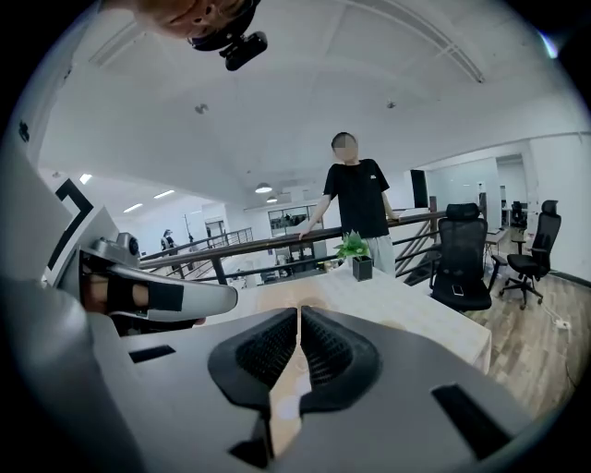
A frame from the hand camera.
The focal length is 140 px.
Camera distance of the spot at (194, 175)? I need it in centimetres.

251.5 cm

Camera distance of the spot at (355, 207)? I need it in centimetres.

92.3 cm

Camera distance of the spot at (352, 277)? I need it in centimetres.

78.5 cm

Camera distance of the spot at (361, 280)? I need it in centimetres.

72.4 cm

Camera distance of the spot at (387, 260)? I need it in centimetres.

88.5 cm

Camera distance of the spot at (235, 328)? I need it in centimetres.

6.9 cm

